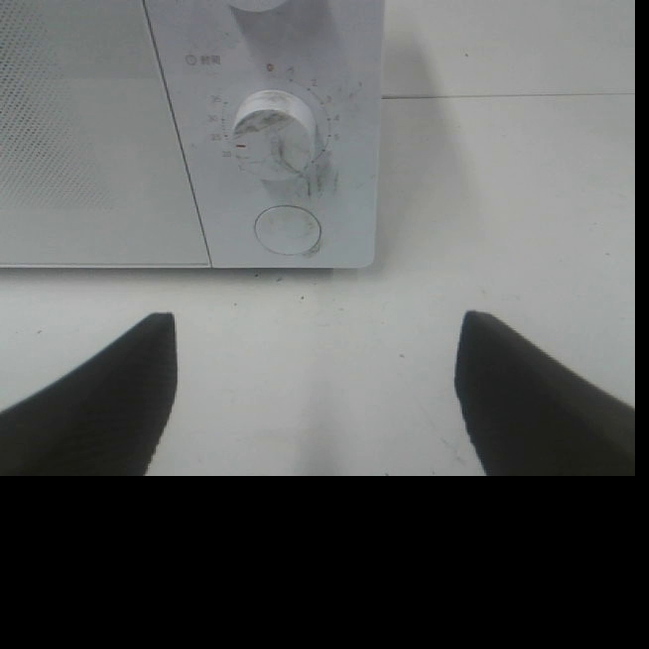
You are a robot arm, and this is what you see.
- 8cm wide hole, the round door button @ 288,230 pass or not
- yes
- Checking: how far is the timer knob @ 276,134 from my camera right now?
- 20.9cm
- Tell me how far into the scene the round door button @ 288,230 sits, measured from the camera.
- 26.4cm
